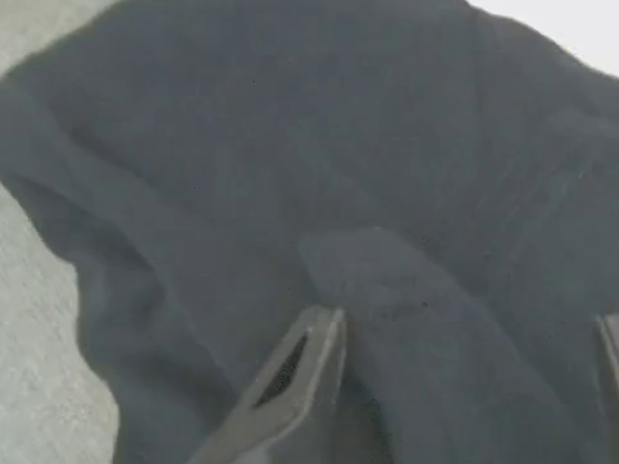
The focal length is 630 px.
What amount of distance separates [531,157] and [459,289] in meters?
0.03

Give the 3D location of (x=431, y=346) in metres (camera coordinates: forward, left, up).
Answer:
(0.118, -0.023, -0.022)

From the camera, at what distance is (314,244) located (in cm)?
13.9

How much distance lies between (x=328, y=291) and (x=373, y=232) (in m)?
0.02

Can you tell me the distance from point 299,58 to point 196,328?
0.07 m

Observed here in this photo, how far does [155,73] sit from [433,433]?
0.12m

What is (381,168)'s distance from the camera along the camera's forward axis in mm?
143

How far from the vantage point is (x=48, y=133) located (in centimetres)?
18.0

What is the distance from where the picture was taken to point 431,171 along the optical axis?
138 millimetres

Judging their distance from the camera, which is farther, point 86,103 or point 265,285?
point 86,103

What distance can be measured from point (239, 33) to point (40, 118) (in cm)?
5.7

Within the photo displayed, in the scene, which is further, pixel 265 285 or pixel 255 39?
pixel 255 39

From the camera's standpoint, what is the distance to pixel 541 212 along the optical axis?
0.12m

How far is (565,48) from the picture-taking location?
0.14m

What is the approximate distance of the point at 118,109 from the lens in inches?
6.99

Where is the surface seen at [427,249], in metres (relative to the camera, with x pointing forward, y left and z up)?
(0.132, -0.025, -0.004)

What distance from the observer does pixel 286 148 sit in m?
0.15

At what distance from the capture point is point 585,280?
116 mm

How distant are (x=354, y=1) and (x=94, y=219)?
0.09 meters

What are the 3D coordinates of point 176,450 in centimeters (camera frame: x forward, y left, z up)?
(13.9, 2.8, -4.7)
